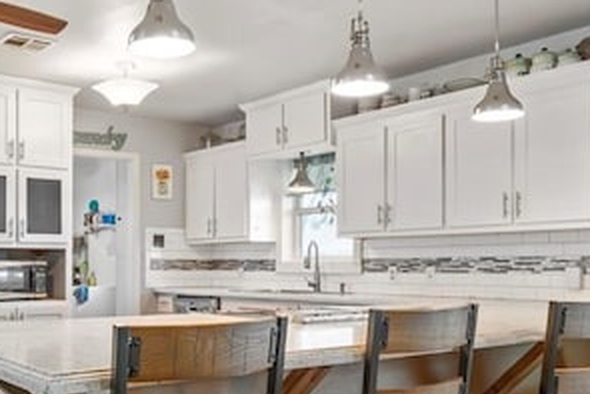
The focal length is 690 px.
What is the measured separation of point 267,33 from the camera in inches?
158

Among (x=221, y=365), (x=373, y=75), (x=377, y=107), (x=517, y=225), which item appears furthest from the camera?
(x=377, y=107)

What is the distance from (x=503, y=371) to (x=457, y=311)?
1.15 m

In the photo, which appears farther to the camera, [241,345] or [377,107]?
[377,107]

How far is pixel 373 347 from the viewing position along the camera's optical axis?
67.4 inches

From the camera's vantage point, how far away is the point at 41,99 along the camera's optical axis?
4.82 m

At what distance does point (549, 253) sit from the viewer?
4.20 m

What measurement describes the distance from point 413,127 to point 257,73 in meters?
1.09

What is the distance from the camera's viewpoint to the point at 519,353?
9.57 feet

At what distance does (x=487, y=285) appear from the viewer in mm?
4423

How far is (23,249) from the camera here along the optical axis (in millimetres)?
4801

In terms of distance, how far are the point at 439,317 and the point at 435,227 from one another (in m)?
2.60

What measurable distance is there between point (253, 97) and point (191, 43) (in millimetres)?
3278

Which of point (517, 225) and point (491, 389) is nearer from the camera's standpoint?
point (491, 389)

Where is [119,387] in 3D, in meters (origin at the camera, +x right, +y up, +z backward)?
(-0.32, -0.35, -1.21)

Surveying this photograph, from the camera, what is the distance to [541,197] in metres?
3.95

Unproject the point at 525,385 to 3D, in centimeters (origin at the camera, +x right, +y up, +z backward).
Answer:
(92, -77, -297)

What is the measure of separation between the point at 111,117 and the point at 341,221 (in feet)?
7.20

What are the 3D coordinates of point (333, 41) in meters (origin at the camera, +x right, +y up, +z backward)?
(0.20, 0.90, -4.23)

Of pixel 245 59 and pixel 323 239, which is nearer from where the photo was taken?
pixel 245 59

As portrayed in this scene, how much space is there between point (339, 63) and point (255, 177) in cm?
131

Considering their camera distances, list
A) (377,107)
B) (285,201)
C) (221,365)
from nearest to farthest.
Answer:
(221,365) → (377,107) → (285,201)

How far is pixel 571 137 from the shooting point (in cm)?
385
